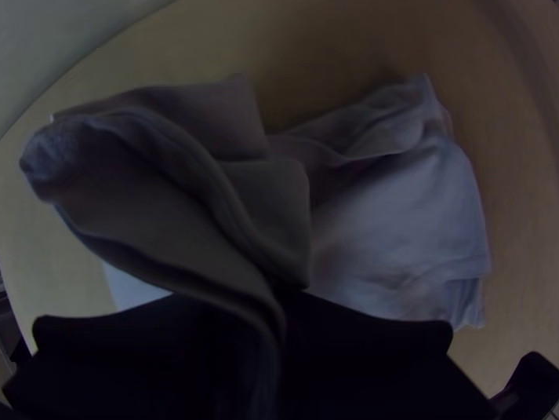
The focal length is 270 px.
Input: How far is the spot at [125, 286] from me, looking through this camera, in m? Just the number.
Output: 0.234
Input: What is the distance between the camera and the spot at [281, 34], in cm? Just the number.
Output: 24.2
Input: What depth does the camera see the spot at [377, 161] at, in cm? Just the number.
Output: 19.0
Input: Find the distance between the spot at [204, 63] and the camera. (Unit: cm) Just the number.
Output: 23.4
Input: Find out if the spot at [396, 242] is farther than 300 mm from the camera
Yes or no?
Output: no
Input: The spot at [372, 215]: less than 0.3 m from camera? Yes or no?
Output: yes
